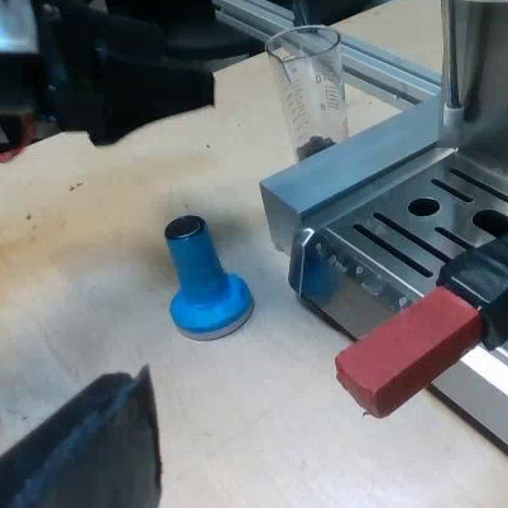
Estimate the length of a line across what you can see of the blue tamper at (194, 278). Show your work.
Real size ≈ 7.3 cm
Opposite edges: (166, 236), (230, 333)
Size in the image = sqrt((230 - 166)^2 + (333 - 236)^2) = 116 px
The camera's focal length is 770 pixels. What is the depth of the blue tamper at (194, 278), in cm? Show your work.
Depth = focal length * real size / size in the image = 770 * 7.3 / 116 = 48.5 cm
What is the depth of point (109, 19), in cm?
48.3
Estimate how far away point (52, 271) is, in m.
0.55
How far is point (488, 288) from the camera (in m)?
0.25
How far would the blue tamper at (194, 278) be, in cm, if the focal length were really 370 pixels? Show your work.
Depth = focal length * real size / size in the image = 370 * 7.3 / 116 = 23.3 cm
